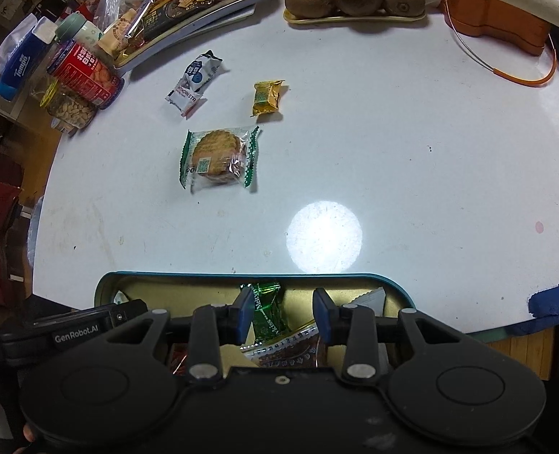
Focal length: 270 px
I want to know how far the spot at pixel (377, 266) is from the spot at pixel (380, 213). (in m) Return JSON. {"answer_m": 0.042}
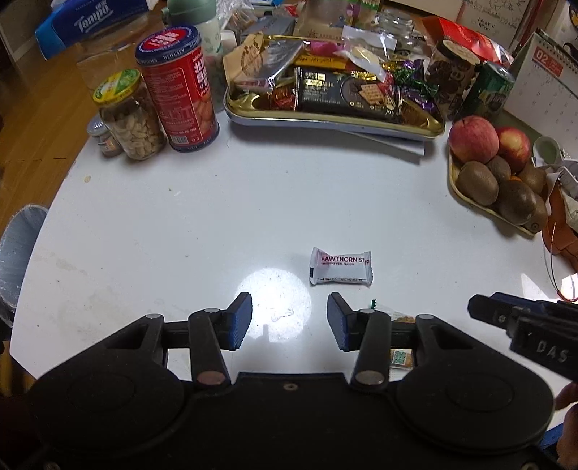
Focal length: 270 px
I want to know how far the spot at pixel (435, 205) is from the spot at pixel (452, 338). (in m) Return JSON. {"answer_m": 0.283}
